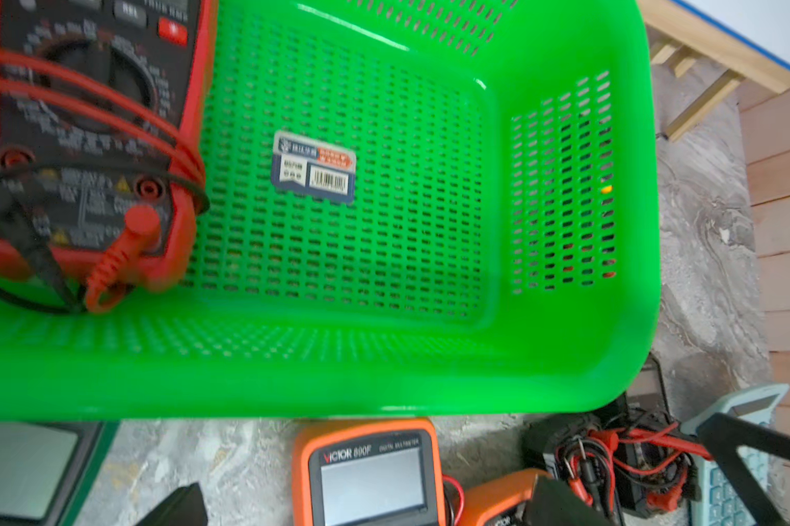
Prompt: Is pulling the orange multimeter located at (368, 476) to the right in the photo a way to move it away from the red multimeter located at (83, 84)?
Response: Yes.

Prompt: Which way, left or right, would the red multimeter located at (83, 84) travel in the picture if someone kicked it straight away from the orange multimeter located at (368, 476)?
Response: Left.

